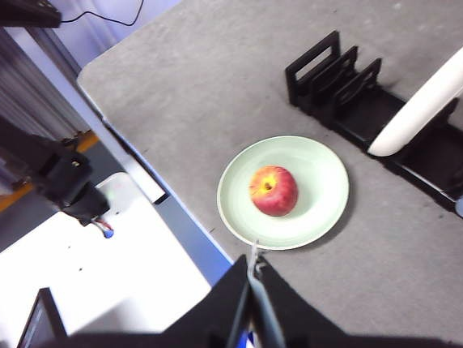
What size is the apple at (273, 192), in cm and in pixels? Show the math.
Actual span ≈ 7.3 cm
Edge pixels: (273, 165), (273, 216)
Apparent span = 216 - 165 = 51 px
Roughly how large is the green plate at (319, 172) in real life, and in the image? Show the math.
Actual span ≈ 19.8 cm
Edge pixels: (217, 192), (347, 192)
Apparent span = 347 - 217 = 130 px
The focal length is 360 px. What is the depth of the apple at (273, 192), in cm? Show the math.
Depth = focal length × actual span / apparent span = 360 × 7.3 / 51 = 51.5 cm
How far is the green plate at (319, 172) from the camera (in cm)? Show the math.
Depth = focal length × actual span / apparent span = 360 × 19.8 / 130 = 54.8 cm
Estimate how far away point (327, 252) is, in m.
0.517
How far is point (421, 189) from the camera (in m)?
0.534
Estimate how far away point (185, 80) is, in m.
0.752
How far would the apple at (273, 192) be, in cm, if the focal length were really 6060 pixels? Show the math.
Depth = focal length × actual span / apparent span = 6060 × 7.3 / 51 = 867.4 cm
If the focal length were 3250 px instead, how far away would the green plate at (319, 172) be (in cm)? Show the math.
Depth = focal length × actual span / apparent span = 3250 × 19.8 / 130 = 495.0 cm
